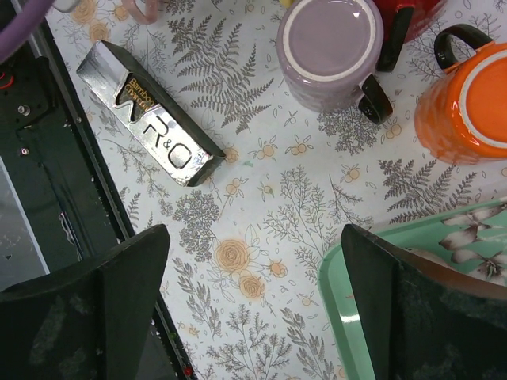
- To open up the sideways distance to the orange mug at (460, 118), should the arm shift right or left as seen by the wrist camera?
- left
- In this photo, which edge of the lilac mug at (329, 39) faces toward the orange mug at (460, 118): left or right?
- right
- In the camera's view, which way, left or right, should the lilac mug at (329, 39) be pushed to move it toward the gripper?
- left
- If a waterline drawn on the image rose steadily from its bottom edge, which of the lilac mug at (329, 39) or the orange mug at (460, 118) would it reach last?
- the lilac mug
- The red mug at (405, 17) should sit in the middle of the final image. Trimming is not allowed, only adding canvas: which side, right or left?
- right
